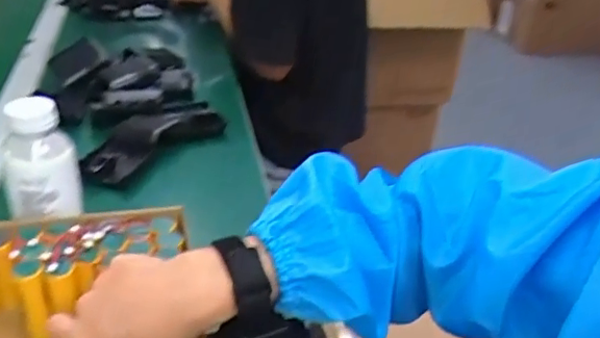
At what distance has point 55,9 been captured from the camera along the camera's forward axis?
1.31 metres

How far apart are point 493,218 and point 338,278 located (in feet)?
0.34

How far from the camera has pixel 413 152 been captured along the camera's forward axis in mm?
1948

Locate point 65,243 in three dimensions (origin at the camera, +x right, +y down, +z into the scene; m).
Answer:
(-0.186, 0.059, 0.471)

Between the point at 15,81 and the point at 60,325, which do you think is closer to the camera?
the point at 60,325

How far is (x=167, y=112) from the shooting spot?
0.80m

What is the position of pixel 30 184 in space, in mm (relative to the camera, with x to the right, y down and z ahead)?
(-236, 14, 522)

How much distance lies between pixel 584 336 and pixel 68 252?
14.20 inches

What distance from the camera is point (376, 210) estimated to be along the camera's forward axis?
1.326 ft

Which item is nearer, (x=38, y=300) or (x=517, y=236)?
(x=517, y=236)

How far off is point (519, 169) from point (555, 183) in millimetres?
28

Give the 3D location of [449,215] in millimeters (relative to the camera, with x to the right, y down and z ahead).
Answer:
(102, 32, 410)

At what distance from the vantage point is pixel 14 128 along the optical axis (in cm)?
51.5

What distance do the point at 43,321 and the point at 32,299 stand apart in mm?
21

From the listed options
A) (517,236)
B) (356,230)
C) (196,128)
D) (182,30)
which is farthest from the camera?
(182,30)

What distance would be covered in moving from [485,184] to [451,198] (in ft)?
0.10

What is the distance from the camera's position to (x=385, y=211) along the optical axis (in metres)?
0.41

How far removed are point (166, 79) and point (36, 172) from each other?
397 millimetres

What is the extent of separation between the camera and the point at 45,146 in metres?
0.54

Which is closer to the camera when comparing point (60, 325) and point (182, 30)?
point (60, 325)

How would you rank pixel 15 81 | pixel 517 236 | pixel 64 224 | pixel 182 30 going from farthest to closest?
pixel 182 30 → pixel 15 81 → pixel 64 224 → pixel 517 236

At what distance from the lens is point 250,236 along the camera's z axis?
0.41 m

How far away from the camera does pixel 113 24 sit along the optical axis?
46.79 inches
